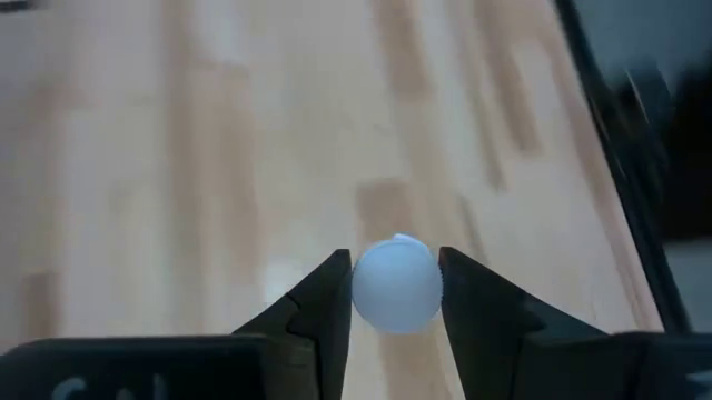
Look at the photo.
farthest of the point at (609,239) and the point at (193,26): the point at (193,26)
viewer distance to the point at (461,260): 95mm
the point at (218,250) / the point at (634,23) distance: 446mm
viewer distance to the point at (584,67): 337mm
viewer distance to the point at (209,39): 354mm
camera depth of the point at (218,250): 309mm
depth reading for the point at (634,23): 347mm
